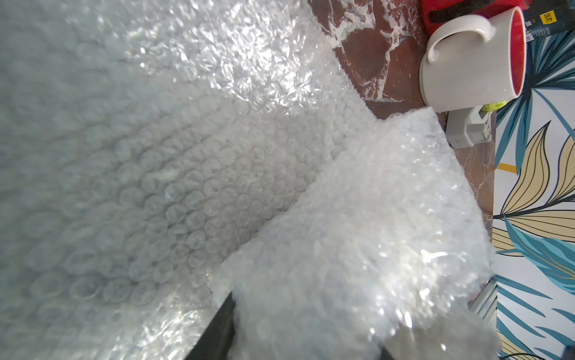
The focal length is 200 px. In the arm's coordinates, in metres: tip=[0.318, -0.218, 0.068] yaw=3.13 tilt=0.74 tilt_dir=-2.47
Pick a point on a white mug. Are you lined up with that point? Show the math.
White mug: pixel (472, 69)
Spot straight below the gripper: (244, 258)
Error right in the picture: about 0.237 m
Error up in the picture: about 0.158 m
Picture right, in the arm's axes = (cos(yaw), sin(yaw)) = (cos(3.13), sin(3.13)) = (-1.000, 0.012)
Picture up, in the arm's axes = (-sin(yaw), cos(yaw)) = (-0.012, -1.000)
Move = error right * picture right + error up * picture up = 0.237 * (-1.000, 0.012) + 0.158 * (-0.012, -1.000) = (-0.239, -0.155) m
Target = tip + move = (0.318, -0.218) + (-0.239, -0.155) = (0.079, -0.373) m
Length of the move = sqrt((-0.239)^2 + (-0.155)^2) = 0.285 m
Lined up (within 0.02 m)? 0.285 >= 0.02, so no
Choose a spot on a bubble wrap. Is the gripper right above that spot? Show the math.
Bubble wrap: pixel (178, 111)
Spot straight below the gripper: (244, 258)
Error right in the picture: about -0.039 m
Error up in the picture: about 0.085 m
Picture right, in the arm's axes = (cos(yaw), sin(yaw)) = (cos(3.13), sin(3.13)) = (-1.000, 0.012)
Picture up, in the arm's axes = (-sin(yaw), cos(yaw)) = (-0.012, -1.000)
Move = error right * picture right + error up * picture up = -0.039 * (-1.000, 0.012) + 0.085 * (-0.012, -1.000) = (0.038, -0.085) m
Target = tip + move = (0.318, -0.218) + (0.038, -0.085) = (0.356, -0.303) m
Length of the move = sqrt(0.038^2 + (-0.085)^2) = 0.093 m
Lined up (within 0.02 m)? 0.093 >= 0.02, so no
